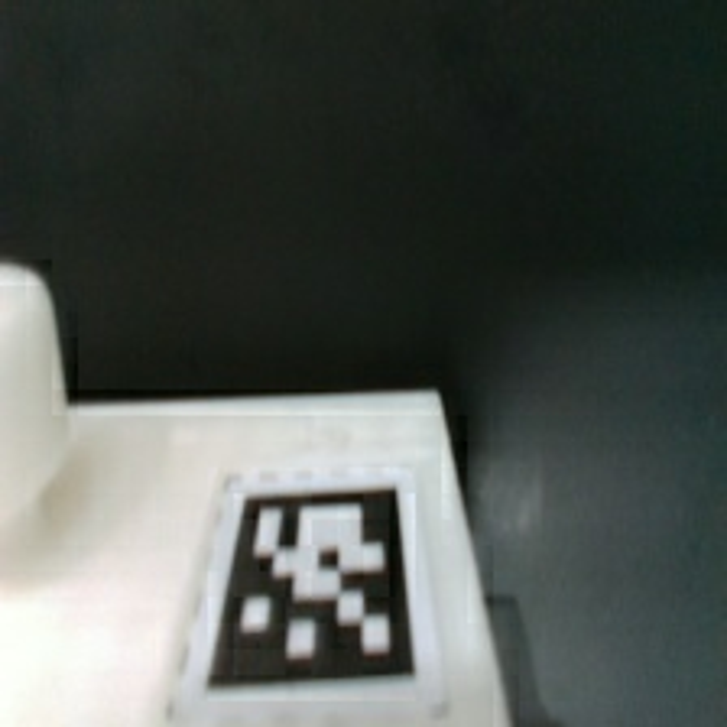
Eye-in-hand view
What is the distance between the camera and point <387, 332>, in cm? Roughly is fine.
=> 9
Point <34, 238> is how far from the camera, in cm? Roughly is fine.
=> 9
How far off is point <137, 86> from whoever took this picture, in cm? Roughly is fine.
=> 8
